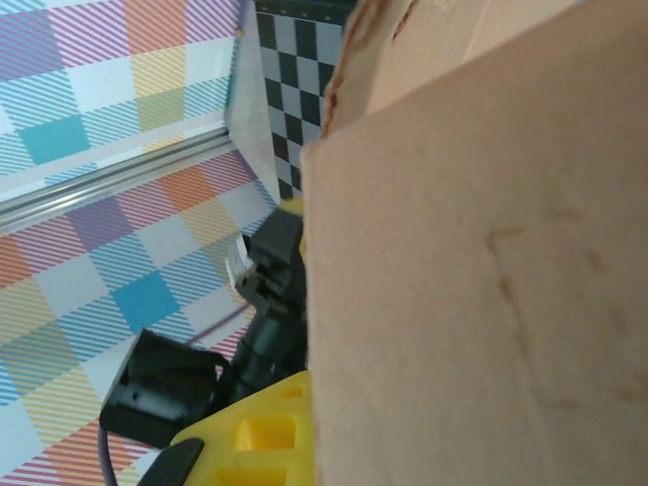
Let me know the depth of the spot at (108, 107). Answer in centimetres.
63.3 cm
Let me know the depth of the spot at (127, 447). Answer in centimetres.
60.1 cm
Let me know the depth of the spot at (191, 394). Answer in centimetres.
26.9 cm
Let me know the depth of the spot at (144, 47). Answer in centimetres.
57.7 cm
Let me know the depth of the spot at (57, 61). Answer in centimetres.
51.9 cm
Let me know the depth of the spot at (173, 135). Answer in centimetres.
78.8 cm
